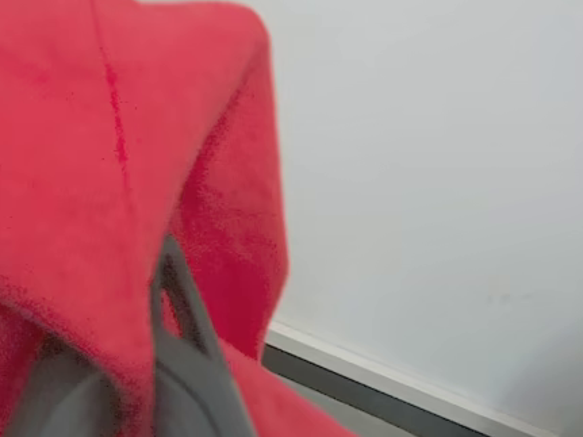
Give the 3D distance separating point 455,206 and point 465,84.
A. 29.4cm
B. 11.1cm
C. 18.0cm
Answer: B
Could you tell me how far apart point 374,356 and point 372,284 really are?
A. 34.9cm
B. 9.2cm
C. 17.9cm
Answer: B
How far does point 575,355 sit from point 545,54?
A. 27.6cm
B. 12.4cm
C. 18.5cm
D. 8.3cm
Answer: A
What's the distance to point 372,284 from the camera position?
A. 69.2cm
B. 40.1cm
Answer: A
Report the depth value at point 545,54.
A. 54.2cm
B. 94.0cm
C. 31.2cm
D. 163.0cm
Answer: A
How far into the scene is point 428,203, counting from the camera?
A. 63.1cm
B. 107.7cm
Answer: A
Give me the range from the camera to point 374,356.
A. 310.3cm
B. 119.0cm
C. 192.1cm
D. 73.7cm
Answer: D
